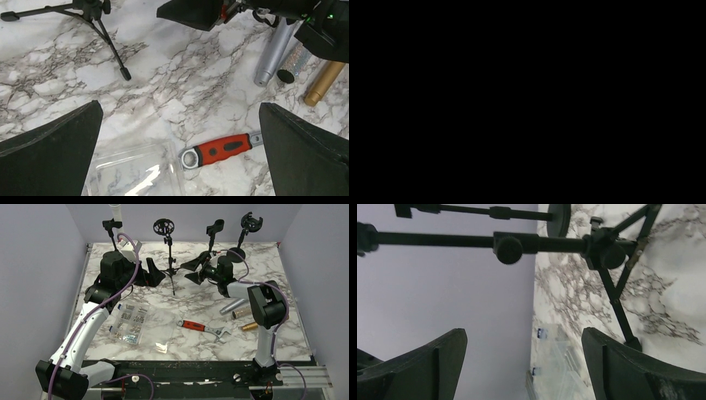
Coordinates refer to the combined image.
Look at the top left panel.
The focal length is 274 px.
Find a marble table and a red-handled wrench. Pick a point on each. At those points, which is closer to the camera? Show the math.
Marble table: pixel (24, 79), depth: about 37.8 cm
Red-handled wrench: pixel (221, 148), depth: about 45.1 cm
Compare the depths: 37.8 < 45.1
Closer: marble table
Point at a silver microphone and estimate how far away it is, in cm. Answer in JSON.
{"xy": [276, 55], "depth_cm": 54.7}
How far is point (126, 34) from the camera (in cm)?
46.0
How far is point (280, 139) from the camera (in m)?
0.116
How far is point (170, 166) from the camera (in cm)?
42.4
